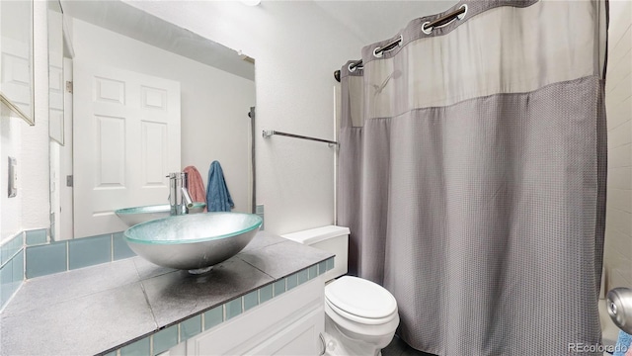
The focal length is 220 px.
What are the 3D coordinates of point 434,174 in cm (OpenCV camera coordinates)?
(65, -2, 121)

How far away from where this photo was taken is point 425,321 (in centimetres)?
119

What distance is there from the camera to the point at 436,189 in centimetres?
121

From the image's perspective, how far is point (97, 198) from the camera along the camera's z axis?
32.6 inches

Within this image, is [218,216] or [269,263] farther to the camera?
[218,216]

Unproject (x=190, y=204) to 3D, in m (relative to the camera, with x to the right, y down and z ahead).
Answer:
(-0.57, 0.12, 0.98)

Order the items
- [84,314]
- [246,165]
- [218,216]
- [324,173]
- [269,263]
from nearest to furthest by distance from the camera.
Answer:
[84,314], [269,263], [218,216], [246,165], [324,173]

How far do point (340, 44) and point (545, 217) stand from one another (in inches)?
67.8

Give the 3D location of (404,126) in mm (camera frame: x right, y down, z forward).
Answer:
(521, -306, 1291)

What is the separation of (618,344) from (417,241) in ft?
2.50

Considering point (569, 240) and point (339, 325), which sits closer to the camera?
point (569, 240)

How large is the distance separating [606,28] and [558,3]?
194 millimetres

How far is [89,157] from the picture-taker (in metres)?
0.80

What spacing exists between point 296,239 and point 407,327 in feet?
2.61

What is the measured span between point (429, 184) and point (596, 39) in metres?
0.81

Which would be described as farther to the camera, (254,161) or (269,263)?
(254,161)

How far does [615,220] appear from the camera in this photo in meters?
1.15

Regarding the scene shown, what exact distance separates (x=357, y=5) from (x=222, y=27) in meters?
1.05

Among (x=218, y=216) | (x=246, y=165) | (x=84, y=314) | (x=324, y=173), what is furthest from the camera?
(x=324, y=173)

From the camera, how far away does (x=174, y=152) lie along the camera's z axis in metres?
0.99

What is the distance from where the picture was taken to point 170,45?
99 cm

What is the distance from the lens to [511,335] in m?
1.01

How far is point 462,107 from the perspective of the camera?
1.10m
